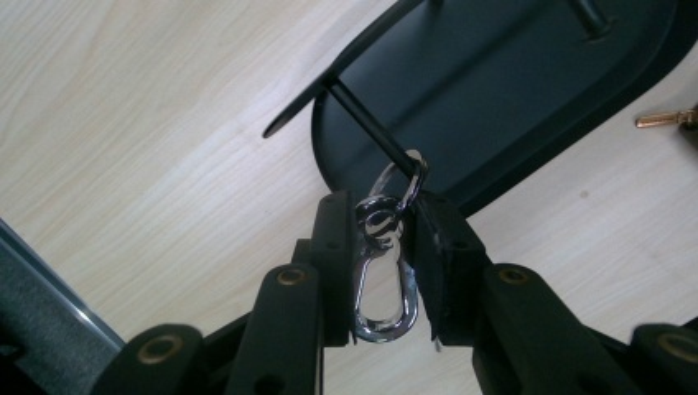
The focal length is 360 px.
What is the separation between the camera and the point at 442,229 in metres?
0.084

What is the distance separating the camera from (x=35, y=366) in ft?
3.908

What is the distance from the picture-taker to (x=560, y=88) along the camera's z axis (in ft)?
0.888

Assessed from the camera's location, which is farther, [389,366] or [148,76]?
[389,366]

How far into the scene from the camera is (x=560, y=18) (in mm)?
261

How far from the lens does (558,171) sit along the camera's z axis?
0.936ft

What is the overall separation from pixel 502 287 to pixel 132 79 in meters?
0.316

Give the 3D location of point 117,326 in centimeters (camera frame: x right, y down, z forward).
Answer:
(-21.5, 12.1, 33.0)

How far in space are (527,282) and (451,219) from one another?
24 millimetres

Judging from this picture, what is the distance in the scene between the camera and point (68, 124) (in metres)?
0.293

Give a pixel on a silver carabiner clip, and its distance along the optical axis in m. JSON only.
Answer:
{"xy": [382, 285], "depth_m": 0.310}

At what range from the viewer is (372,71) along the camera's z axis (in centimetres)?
27.5

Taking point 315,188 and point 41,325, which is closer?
point 315,188

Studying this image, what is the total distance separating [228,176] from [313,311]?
25.6cm

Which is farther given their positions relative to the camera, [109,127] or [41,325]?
[41,325]

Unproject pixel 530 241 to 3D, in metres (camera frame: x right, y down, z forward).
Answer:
(0.154, 0.037, 0.297)

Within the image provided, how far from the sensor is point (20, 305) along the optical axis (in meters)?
1.152

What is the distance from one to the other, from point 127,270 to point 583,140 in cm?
40.2
